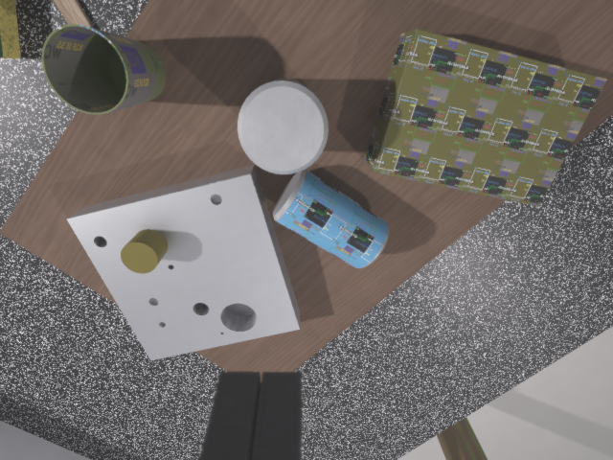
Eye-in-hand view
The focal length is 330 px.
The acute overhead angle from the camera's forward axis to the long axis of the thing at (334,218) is 52°.
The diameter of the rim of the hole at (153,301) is 12 millimetres.
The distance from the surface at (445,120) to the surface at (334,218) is 145 millimetres.
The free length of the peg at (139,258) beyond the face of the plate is 32 millimetres.
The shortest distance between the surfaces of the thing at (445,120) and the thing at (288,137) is 62 millimetres.
